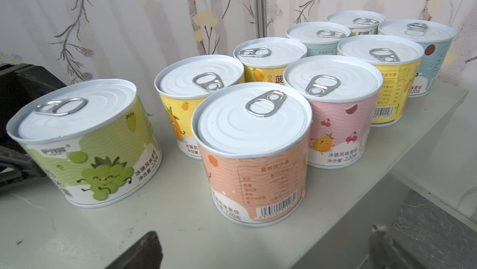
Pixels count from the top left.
Q: How far forward must the end effector still travel before its fingertips come level with the orange can located at <251, 154>? (Unit: mm) No need to be exact. Number only.
A: 28
Q: What's the lateral misalignment of the orange can located at <251, 154> relative to the jaws? (Unit: mm) No need to be exact. Number only. Count right as positive.
A: -5
Q: In the image, to point at the orange can located at <251, 154>, up or down for the end effector?
A: up
